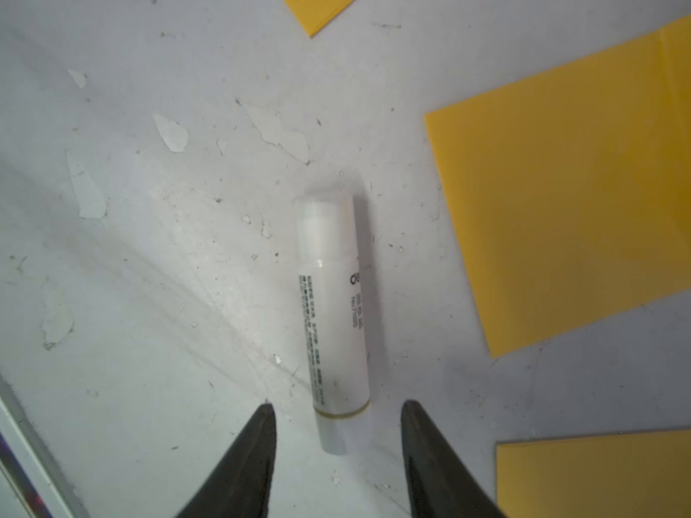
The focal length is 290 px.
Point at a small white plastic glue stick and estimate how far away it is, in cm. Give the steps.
Location: (331, 314)
Endpoints: (304, 325), (362, 320)
Size in pixels = sqrt((362 - 304)^2 + (325 - 320)^2) = 58 px
Real size: about 2.4 cm
Depth = focal length * real size / size in pixels = 290 * 2.4 / 58 = 12.0 cm
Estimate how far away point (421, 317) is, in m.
0.14
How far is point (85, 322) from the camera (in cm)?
13.6
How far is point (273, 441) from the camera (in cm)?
9.3
